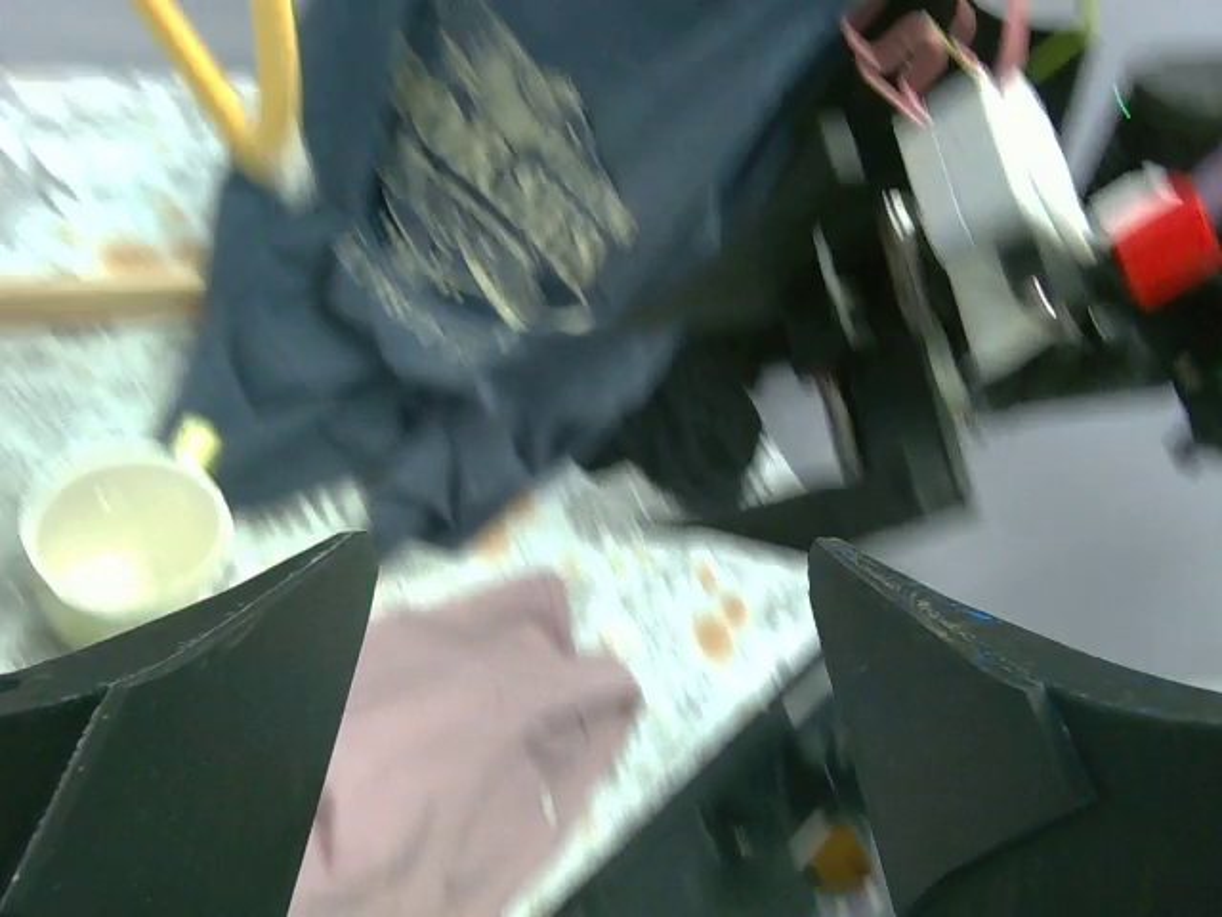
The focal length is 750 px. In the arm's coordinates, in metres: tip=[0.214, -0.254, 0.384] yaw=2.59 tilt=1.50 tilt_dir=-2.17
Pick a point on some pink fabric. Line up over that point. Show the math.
Pink fabric: pixel (482, 730)
Spot straight below the gripper: (239, 826)
Offset right in the picture ≈ 0.118 m
Offset up in the picture ≈ 0.058 m
Picture right, in the arm's axes = (cos(yaw), sin(yaw)) = (cos(2.59), sin(2.59)) = (-0.852, 0.524)
Picture up, in the arm's axes = (-sin(yaw), cos(yaw)) = (-0.524, -0.852)
Move = offset right × picture right + offset up × picture up = 0.118 × (-0.852, 0.524) + 0.058 × (-0.524, -0.852) = (-0.131, 0.012) m
Target = tip + move = (0.214, -0.254) + (-0.131, 0.012) = (0.083, -0.242) m
Length of the move = √((-0.131)² + 0.012²) = 0.132 m
Lined up before the move (within 0.02 m)? 0.132 ≥ 0.02, so no
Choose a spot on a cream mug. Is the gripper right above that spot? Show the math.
Cream mug: pixel (128, 530)
Spot straight below the gripper: (239, 826)
Offset right in the picture ≈ -0.097 m
Offset up in the picture ≈ 0.107 m
Picture right, in the arm's axes = (cos(yaw), sin(yaw)) = (cos(2.59), sin(2.59)) = (-0.852, 0.524)
Picture up, in the arm's axes = (-sin(yaw), cos(yaw)) = (-0.524, -0.852)
Move = offset right × picture right + offset up × picture up = -0.097 × (-0.852, 0.524) + 0.107 × (-0.524, -0.852) = (0.027, -0.142) m
Target = tip + move = (0.214, -0.254) + (0.027, -0.142) = (0.241, -0.396) m
Length of the move = √(0.027² + (-0.142)²) = 0.145 m
Lined up (within 0.02 m)? 0.145 ≥ 0.02, so no
